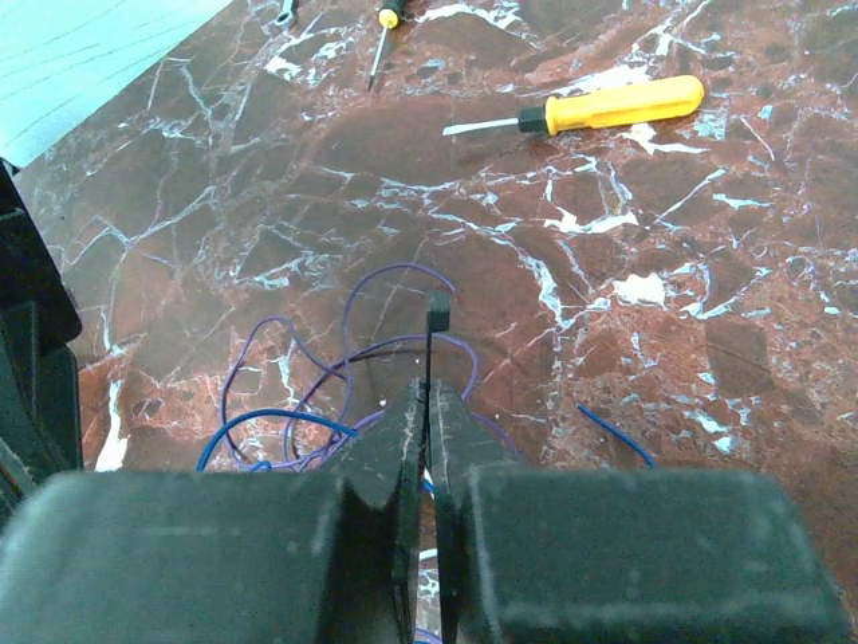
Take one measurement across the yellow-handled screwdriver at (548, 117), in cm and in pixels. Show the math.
Real size: about 13.2 cm
Edge pixels: (444, 134), (705, 92)
Apparent size = sqrt((705 - 444)^2 + (134 - 92)^2) = 264 px
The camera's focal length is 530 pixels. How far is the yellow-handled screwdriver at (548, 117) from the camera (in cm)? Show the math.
Distance = focal length * real size / apparent size = 530 * 13.2 / 264 = 26.5 cm
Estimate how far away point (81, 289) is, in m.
0.395
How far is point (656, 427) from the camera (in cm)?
19.0
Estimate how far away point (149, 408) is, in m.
0.299
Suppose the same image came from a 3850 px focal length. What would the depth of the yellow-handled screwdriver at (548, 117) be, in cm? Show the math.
Distance = focal length * real size / apparent size = 3850 * 13.2 / 264 = 192.5 cm
